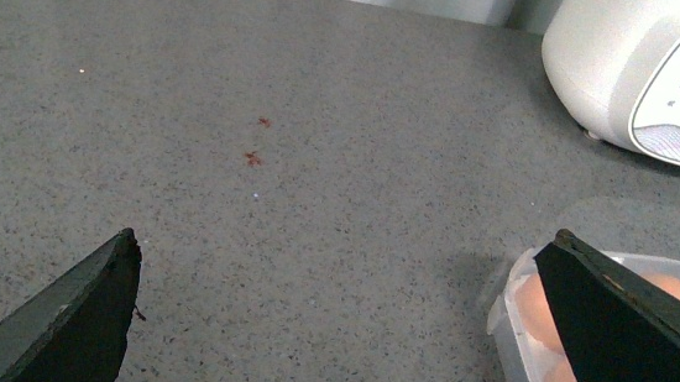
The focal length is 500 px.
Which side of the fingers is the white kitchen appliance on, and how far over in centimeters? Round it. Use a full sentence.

With respect to the gripper tips, the lateral displacement of the white kitchen appliance is 25 centimetres right.

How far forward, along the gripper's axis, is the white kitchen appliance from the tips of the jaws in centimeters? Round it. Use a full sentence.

Looking down the gripper's axis, the fingertips are behind the white kitchen appliance by 31 centimetres.

